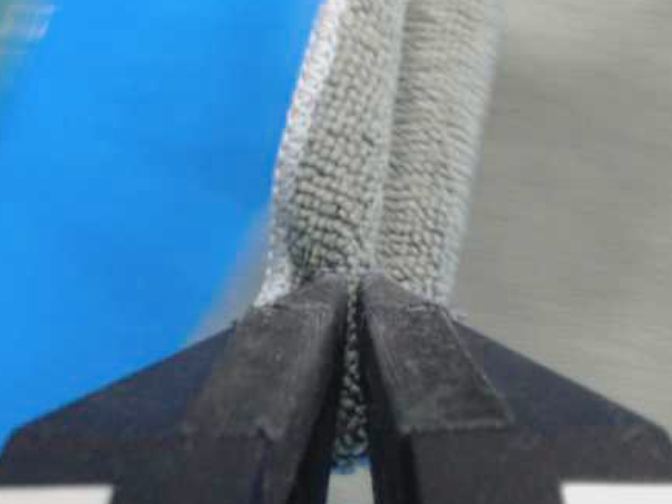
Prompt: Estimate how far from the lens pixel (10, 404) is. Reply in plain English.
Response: About 32.8 centimeters.

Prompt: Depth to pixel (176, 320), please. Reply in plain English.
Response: 32.6 centimeters.

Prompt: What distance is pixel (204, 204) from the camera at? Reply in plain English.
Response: About 34.3 centimeters from the camera.

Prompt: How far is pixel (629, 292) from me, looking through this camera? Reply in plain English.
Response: I'd estimate 28.2 centimeters.

